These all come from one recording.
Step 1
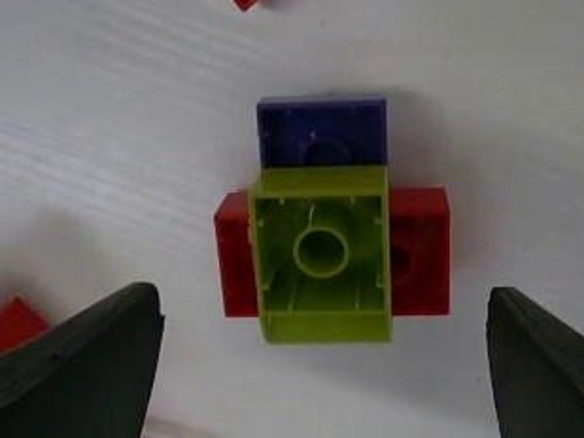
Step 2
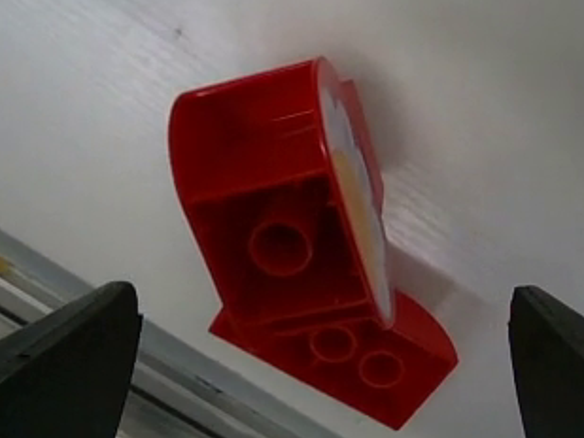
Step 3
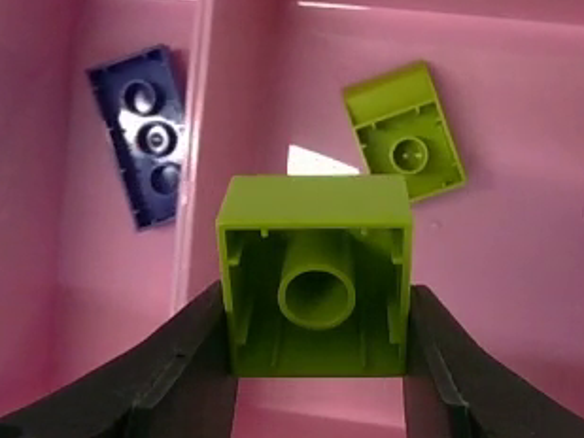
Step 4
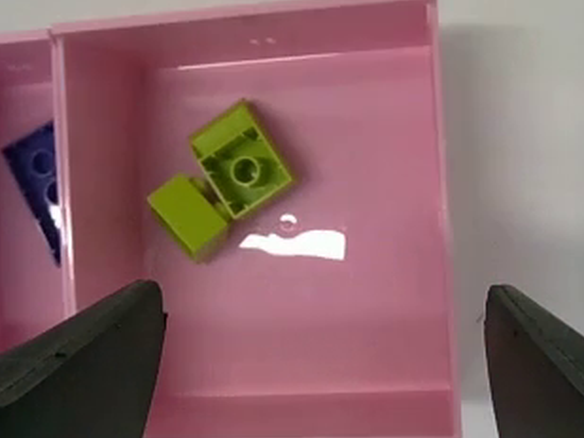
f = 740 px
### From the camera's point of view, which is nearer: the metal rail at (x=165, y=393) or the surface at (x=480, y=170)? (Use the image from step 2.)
The surface at (x=480, y=170), it seems.

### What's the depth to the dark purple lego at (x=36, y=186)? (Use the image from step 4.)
Roughly 14 in.

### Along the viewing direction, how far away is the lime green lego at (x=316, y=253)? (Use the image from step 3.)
Somewhere near 5 in.

